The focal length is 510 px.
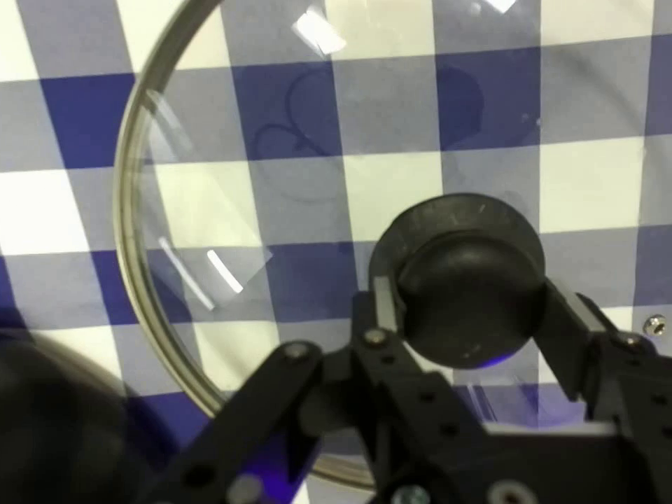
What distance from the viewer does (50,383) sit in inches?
10.62

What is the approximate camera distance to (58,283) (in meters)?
0.273

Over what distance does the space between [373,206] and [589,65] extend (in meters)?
0.110

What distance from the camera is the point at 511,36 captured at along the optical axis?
209 millimetres

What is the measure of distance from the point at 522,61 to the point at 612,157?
0.194 ft

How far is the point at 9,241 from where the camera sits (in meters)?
0.268

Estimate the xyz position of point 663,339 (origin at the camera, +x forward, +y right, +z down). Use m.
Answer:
(0.246, 0.164, 0.044)

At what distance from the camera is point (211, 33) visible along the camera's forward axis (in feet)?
0.729

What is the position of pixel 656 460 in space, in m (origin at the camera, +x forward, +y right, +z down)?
(0.076, 0.050, 0.032)

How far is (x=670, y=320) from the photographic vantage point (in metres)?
0.242

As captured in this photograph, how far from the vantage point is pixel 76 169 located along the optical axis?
0.251 metres

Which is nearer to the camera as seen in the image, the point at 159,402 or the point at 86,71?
the point at 86,71

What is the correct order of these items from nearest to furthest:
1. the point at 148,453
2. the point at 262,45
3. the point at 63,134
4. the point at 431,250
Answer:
the point at 431,250 → the point at 262,45 → the point at 63,134 → the point at 148,453

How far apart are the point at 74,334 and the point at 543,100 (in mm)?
260

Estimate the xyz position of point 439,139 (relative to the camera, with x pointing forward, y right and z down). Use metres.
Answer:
(0.226, 0.046, -0.050)

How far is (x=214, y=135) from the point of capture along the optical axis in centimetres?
23.7

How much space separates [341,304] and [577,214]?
12.1cm

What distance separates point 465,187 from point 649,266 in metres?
0.096

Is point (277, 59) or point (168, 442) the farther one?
point (168, 442)

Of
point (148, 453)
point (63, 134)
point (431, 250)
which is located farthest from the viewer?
point (148, 453)

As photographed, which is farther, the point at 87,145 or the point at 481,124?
the point at 87,145

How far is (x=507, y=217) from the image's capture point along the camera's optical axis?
16.6 cm
